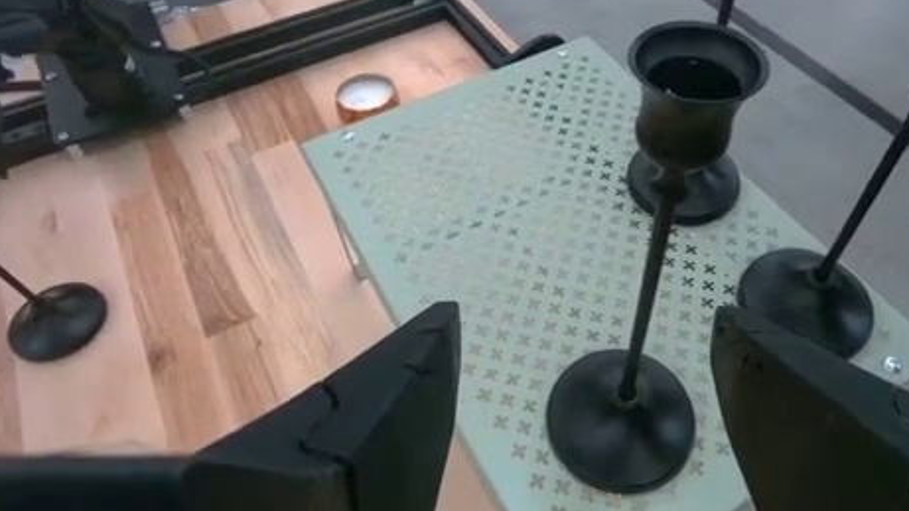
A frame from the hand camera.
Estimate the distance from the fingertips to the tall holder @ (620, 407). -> around 7.3 in
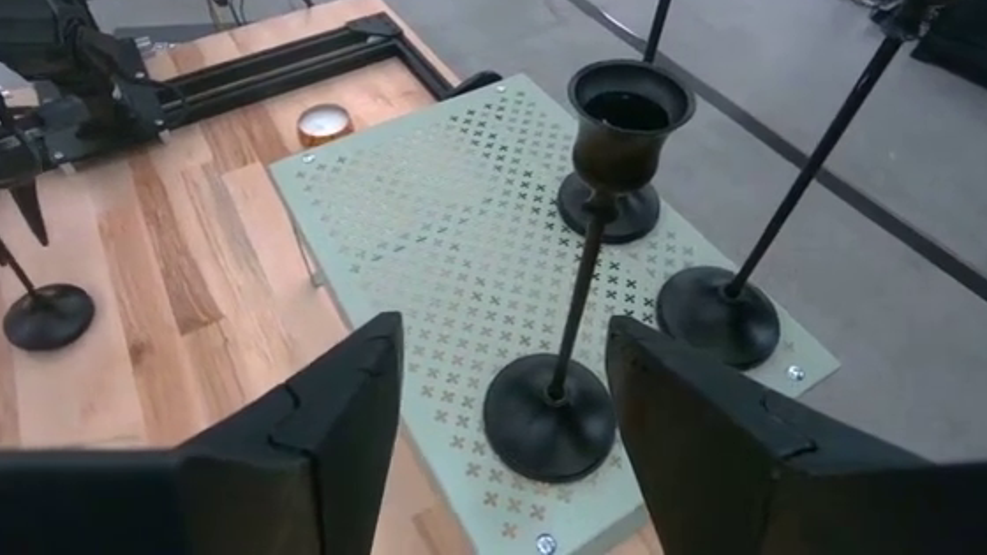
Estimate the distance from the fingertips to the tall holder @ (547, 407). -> around 7.4 in
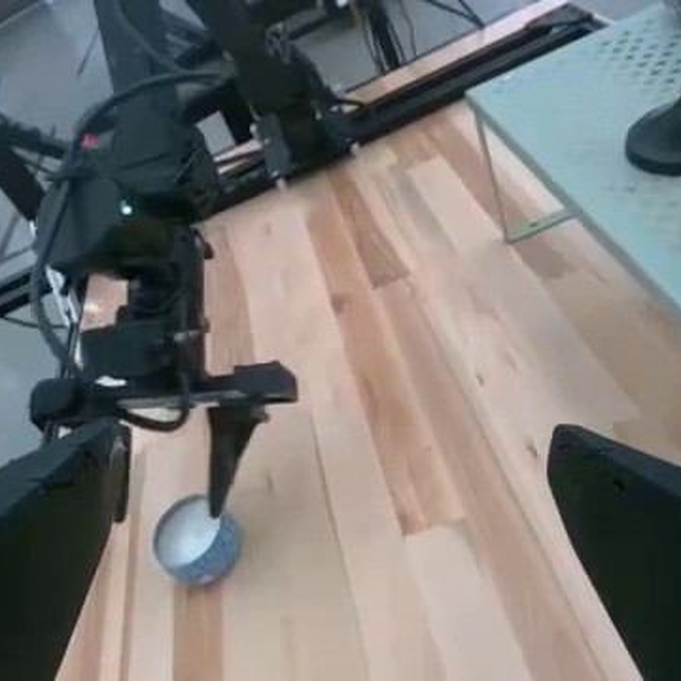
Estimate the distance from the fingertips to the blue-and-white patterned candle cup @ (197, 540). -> around 14.2 in
